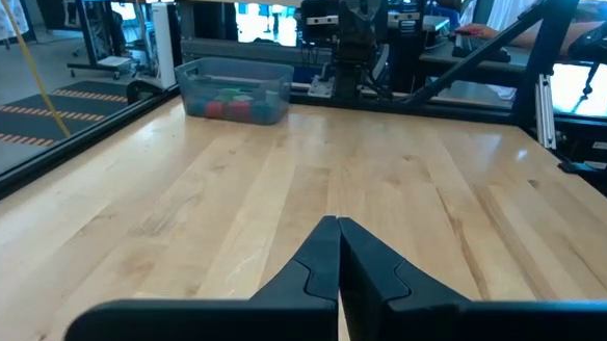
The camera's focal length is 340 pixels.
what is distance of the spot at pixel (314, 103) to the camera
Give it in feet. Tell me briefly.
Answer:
It's 2.4 ft away.
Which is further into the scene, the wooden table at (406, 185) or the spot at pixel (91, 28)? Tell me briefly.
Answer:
I'd go with the spot at pixel (91, 28).
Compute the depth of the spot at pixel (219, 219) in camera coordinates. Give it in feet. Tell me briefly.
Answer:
It's 1.2 ft away.
